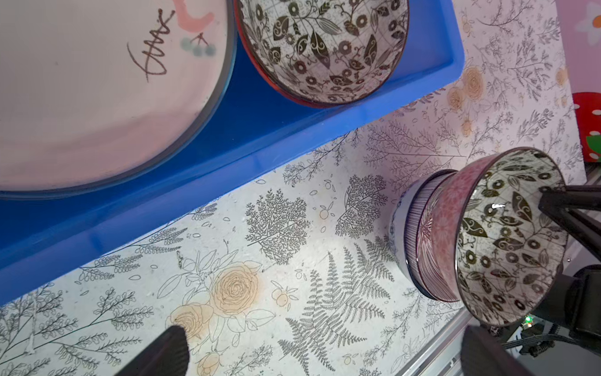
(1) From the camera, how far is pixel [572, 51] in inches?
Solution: 18.9 in
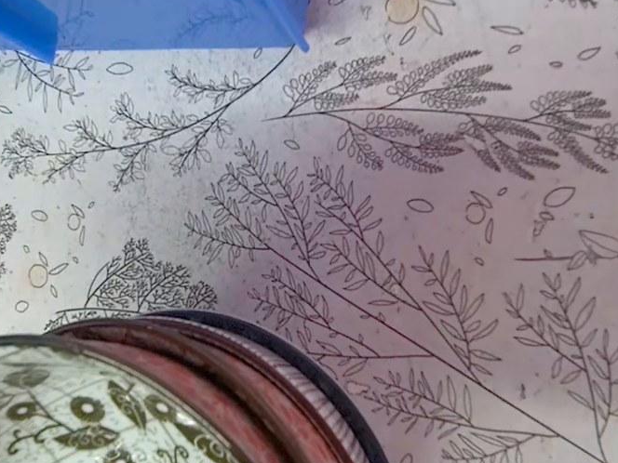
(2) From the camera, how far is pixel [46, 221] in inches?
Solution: 9.4 in
